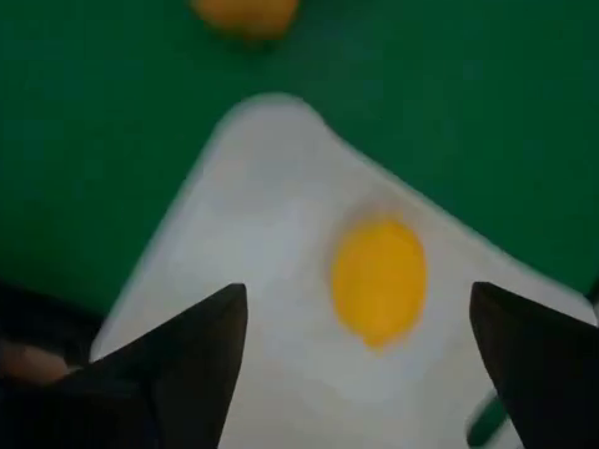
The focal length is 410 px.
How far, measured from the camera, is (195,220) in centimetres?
23.2

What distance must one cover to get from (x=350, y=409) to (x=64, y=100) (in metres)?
0.235

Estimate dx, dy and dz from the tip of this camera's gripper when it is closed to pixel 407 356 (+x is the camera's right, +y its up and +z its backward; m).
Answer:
(0.049, -0.061, -0.136)

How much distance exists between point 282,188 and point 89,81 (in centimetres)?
11.3

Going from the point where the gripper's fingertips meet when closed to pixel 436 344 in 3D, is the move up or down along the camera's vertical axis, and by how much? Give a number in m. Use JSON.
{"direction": "down", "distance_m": 0.055}

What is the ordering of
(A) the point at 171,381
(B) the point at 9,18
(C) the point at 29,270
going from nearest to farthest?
(A) the point at 171,381
(B) the point at 9,18
(C) the point at 29,270

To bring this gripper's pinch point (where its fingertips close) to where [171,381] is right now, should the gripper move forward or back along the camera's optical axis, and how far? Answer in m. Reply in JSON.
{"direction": "back", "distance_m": 0.043}

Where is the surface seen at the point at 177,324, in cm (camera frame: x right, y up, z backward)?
(-2.3, -1.9, -7.7)

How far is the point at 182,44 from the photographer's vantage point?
0.702ft

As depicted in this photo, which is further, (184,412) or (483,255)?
(483,255)

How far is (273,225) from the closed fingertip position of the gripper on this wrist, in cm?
13.1

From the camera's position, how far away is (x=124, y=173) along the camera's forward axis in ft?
0.745

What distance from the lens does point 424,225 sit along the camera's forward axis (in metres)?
0.250

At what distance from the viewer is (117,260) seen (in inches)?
9.37

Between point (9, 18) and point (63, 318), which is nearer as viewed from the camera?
point (9, 18)

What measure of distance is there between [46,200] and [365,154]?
0.584 feet

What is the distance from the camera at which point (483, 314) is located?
95 mm

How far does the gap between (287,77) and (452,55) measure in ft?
0.322

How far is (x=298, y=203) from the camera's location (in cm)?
23.4

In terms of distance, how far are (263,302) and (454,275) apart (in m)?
0.119

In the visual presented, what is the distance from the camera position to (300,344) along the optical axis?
0.238m

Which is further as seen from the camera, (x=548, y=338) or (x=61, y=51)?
(x=61, y=51)

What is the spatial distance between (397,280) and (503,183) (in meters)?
0.104

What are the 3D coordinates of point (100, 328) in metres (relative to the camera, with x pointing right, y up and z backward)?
(-0.114, -0.060, -0.237)

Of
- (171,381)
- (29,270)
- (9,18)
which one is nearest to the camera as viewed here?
(171,381)

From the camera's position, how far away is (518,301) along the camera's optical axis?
0.086m

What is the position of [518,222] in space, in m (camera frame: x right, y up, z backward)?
(0.149, 0.001, -0.264)
